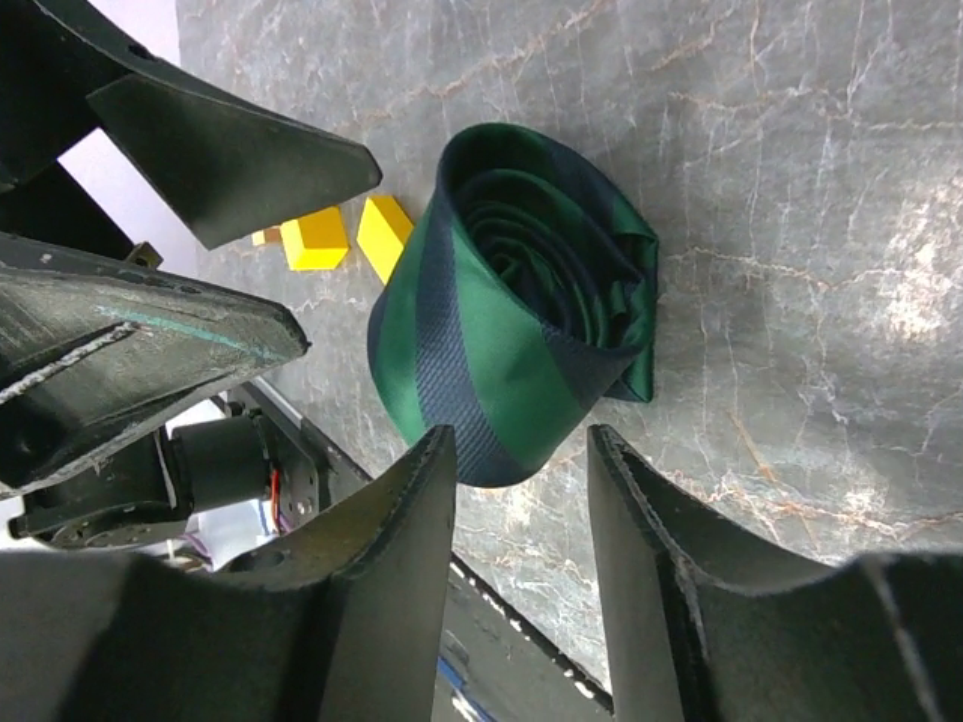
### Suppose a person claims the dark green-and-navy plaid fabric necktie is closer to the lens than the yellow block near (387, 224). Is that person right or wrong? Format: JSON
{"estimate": "right"}

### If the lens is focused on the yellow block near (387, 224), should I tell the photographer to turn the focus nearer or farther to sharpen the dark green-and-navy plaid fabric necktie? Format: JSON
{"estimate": "nearer"}

